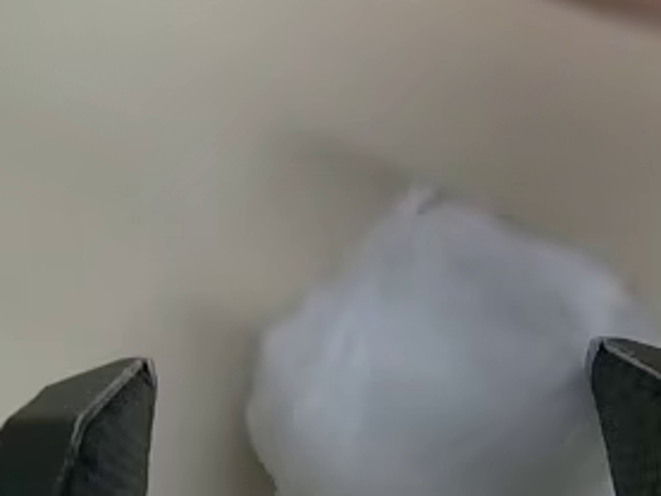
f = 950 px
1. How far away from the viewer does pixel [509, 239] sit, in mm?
115 mm
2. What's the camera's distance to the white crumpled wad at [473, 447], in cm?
9.9 cm
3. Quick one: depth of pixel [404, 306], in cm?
10.6 cm
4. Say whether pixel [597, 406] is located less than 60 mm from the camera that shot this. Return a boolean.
False
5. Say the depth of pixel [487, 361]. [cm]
10.2 cm
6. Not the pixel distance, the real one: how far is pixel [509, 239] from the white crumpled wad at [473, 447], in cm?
2.8 cm
